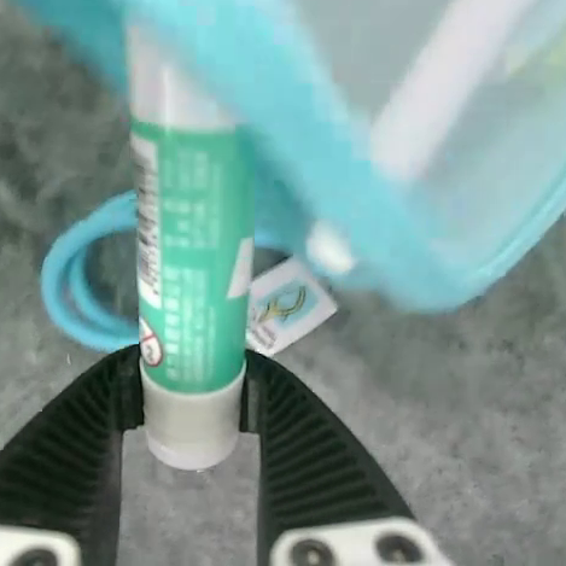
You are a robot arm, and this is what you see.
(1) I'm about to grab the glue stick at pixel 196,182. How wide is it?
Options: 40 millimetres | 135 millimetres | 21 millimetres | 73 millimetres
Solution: 21 millimetres
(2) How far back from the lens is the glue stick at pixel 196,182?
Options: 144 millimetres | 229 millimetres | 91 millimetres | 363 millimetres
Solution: 91 millimetres
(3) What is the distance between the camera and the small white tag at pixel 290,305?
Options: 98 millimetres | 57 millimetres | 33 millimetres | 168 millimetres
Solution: 168 millimetres
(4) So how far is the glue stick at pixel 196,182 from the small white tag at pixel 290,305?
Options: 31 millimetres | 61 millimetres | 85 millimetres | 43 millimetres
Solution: 85 millimetres
